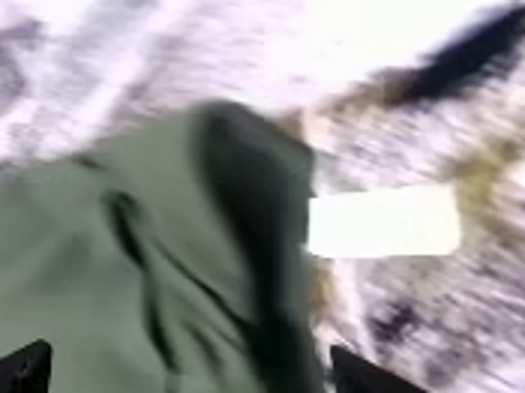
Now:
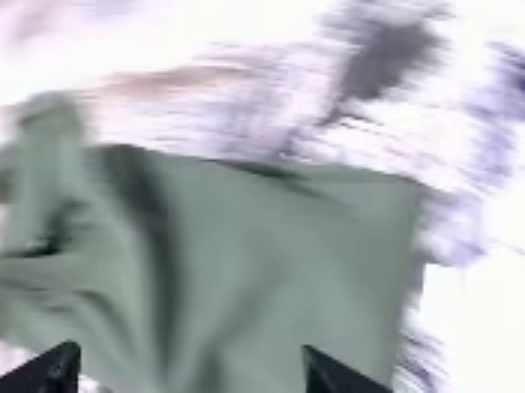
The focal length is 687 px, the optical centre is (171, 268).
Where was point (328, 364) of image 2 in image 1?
on the gripper
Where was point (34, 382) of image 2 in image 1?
on the gripper
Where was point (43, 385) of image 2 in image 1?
on the gripper
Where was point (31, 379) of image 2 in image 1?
on the gripper
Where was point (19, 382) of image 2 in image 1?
on the gripper
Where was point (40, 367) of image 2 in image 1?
on the gripper
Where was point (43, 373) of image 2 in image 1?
on the gripper
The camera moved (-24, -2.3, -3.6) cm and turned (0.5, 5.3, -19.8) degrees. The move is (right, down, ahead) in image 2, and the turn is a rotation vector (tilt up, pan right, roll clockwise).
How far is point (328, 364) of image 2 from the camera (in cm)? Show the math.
In image 1: it moves with the camera, so can't triangulate
Depth ≈ 18.9 cm
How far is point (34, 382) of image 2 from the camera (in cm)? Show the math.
In image 1: it moves with the camera, so can't triangulate
Depth ≈ 16.8 cm
